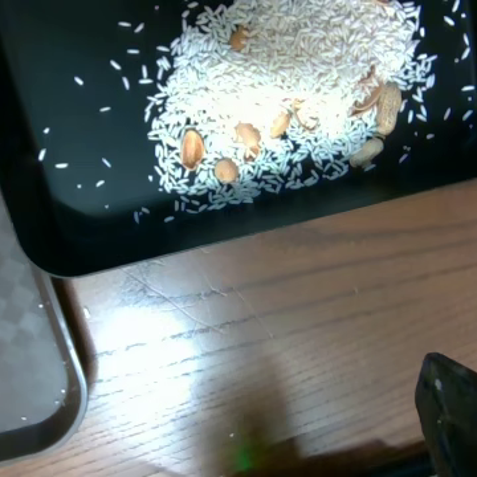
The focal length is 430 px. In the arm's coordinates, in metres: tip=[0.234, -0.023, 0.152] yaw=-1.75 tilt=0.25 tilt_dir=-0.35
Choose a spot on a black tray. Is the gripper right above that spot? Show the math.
Black tray: at (32, 44)
Where the gripper would land: (186, 245)
Offset right in the image ~ -0.082 m
Offset up in the image ~ 0.111 m
Image right, in the arm's axes = (cos(yaw), sin(yaw)) = (cos(-1.75), sin(-1.75)) = (-0.178, -0.984)
Image up, in the arm's axes = (-sin(yaw), cos(yaw)) = (0.984, -0.178)
Move = offset right * image right + offset up * image up = -0.082 * (-0.178, -0.984) + 0.111 * (0.984, -0.178) = (0.124, 0.061) m
Goal = tip + move = (0.234, -0.023) + (0.124, 0.061) = (0.358, 0.038) m
Length of the move = sqrt(0.124**2 + 0.061**2) = 0.138 m
Lined up (within 0.02 m)? 0.138 >= 0.02, so no
